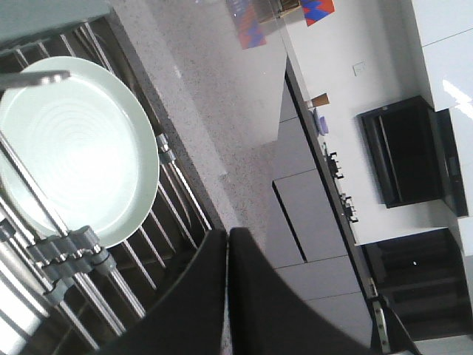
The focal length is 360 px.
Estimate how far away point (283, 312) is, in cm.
7.1
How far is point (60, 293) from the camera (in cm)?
32.5
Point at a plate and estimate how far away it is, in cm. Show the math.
Position in the image: (79, 131)
Opposite edges: (33, 63), (142, 221)
Span in pixels = sqrt((142 - 33)**2 + (221 - 63)**2) = 192 px
Actual span ~ 18.8 cm
Distance = focal length * actual span / span in pixels = 360 * 18.8 / 192 = 35.2 cm
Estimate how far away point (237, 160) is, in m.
0.67
